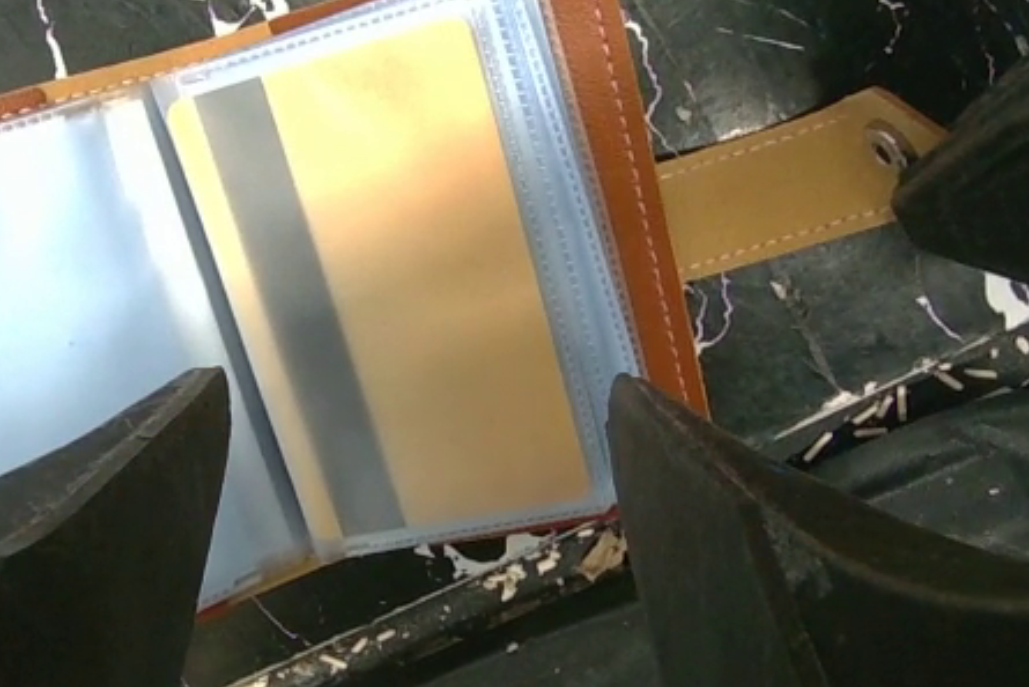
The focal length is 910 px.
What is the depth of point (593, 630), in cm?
19.2
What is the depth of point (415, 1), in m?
0.141
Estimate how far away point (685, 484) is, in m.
0.106
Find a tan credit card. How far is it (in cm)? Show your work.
Pixel: (348, 176)
Opposite edges: (314, 50), (438, 525)
Apparent size = sqrt((438 - 314)**2 + (525 - 50)**2) = 491 px
Real size ~ 8.6 cm
Distance from the camera = focal length * real size / apparent size = 910 * 8.6 / 491 = 15.9 cm
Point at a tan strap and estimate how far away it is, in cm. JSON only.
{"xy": [796, 186], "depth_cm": 15.4}
